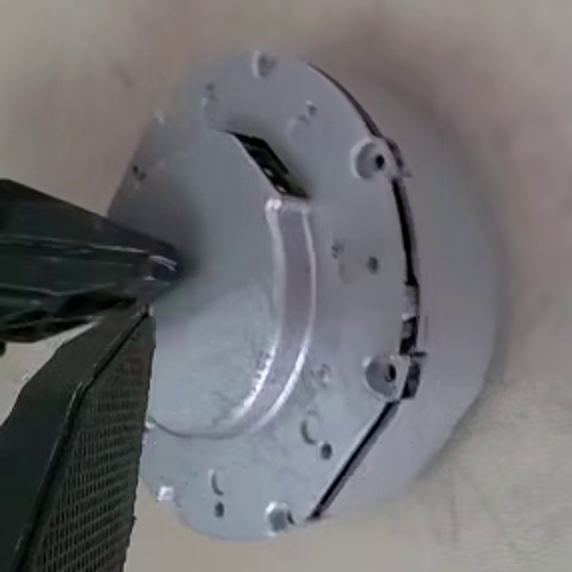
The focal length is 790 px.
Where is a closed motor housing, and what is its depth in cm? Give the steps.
Position in the image: (317, 301)
Opposite edges: (285, 57), (337, 514)
Apparent size = √((337 − 285)² + (514 − 57)²) = 460 px
Real size ≈ 8.6 cm
Depth = focal length × real size ÷ apparent size = 790 × 8.6 ÷ 460 = 14.8 cm
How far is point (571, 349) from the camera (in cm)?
14.0
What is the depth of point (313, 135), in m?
0.146
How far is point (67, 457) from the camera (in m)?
0.069
